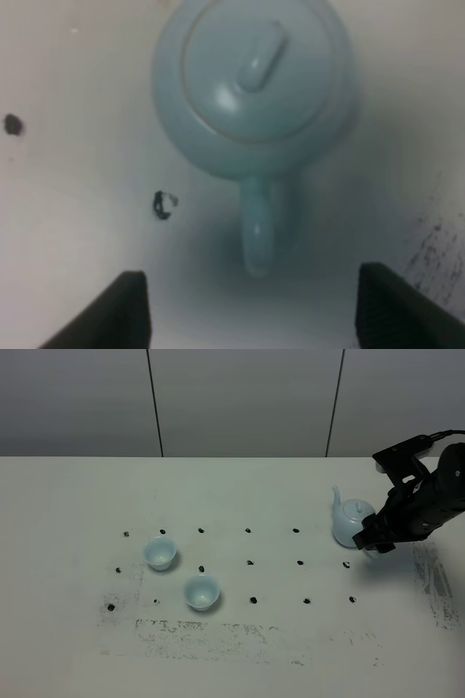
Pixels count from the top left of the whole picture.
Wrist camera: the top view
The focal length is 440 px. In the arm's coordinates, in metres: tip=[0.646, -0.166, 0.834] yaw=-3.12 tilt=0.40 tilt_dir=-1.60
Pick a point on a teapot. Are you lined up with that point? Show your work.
Teapot: at (254, 80)
Going straight down, the gripper lands at: (237, 244)
Gap right in the picture ≈ 0.003 m
Gap up in the picture ≈ 0.059 m
Picture right, in the arm's axes = (cos(yaw), sin(yaw)) = (cos(-3.12), sin(-3.12)) = (-1.000, -0.022)
Picture up, in the arm's axes = (-sin(yaw), cos(yaw)) = (0.022, -1.000)
Move = gap right · picture right + gap up · picture up = 0.003 · (-1.000, -0.022) + 0.059 · (0.022, -1.000) = (-0.002, -0.059) m
New position = tip + move = (0.646, -0.166) + (-0.002, -0.059) = (0.644, -0.225) m
Length of the move = √((-0.002)² + (-0.059)²) = 0.059 m
Lined up (within 0.02 m)? 0.059 ≥ 0.02, so no
